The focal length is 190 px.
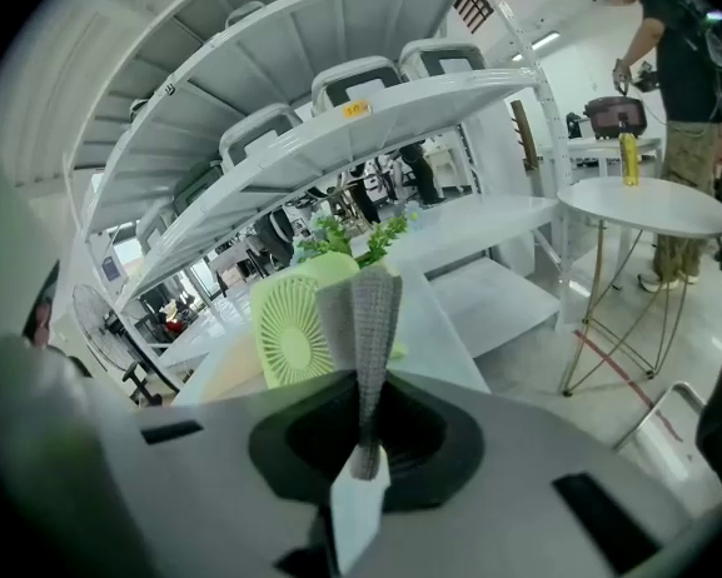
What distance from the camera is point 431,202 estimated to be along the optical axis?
261.0cm

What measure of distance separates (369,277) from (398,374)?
5.4cm

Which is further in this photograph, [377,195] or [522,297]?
[377,195]

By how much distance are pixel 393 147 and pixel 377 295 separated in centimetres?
103.0

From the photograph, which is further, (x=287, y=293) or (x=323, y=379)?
(x=287, y=293)

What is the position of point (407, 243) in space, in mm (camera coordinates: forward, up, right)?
(586, 148, 150)

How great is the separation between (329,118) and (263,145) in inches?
12.76

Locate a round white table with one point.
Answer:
(648, 207)

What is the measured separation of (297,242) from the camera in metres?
0.331

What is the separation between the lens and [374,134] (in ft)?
1.722

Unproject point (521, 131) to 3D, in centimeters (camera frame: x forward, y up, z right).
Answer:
(210.9, 289.1, 297.1)

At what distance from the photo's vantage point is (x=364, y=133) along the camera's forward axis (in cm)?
46.2

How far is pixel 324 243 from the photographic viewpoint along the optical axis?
300 millimetres

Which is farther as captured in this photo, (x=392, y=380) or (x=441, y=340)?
(x=441, y=340)

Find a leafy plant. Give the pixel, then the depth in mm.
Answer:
(335, 237), 293 mm

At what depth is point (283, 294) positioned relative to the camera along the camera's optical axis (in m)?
0.155

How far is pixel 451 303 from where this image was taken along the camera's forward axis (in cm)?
92.5

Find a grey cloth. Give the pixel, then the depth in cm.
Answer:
[368,333], 9.3 cm

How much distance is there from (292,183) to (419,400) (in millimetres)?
956

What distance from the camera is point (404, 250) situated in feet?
1.744

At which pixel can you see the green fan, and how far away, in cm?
(293, 323), 15.0 cm
